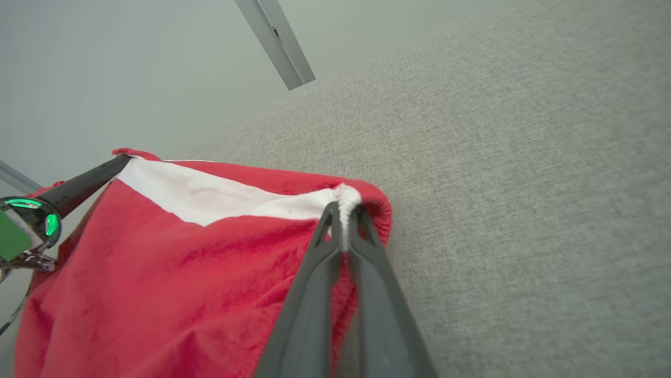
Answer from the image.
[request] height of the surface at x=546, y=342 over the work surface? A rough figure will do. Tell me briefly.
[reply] Its height is 0 in.
